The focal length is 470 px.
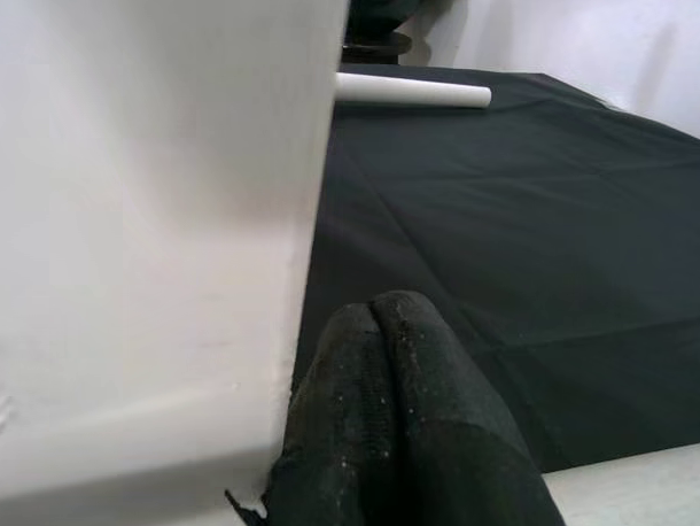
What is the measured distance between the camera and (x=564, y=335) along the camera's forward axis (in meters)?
0.258

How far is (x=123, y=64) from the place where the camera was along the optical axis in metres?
0.057

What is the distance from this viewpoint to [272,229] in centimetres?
6.1

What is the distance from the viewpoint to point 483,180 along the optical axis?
0.412 meters

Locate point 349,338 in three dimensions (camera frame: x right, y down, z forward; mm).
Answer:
(0, 12, 74)

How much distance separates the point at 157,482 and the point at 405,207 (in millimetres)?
310

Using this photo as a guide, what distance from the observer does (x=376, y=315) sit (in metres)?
0.081

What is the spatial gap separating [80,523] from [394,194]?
32.7cm

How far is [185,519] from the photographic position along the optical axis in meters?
0.069

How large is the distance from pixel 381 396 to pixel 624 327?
25.7 centimetres

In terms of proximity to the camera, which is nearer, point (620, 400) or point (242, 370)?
point (242, 370)

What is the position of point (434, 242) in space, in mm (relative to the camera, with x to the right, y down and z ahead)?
(58, -14, 323)

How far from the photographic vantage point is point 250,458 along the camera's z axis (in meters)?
0.067

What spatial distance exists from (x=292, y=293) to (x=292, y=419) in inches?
0.72

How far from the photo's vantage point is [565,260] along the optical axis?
322mm

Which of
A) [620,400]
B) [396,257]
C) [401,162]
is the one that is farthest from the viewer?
[401,162]

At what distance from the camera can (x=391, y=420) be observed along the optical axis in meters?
0.063

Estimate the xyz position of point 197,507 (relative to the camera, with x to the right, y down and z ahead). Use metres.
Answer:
(-0.023, 0.036, 0.069)

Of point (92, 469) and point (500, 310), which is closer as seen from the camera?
point (92, 469)

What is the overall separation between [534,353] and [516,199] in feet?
0.595

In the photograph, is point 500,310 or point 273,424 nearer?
point 273,424

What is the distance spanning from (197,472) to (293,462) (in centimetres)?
1.7

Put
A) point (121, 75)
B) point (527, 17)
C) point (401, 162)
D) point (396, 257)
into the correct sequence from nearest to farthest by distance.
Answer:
point (121, 75), point (396, 257), point (401, 162), point (527, 17)
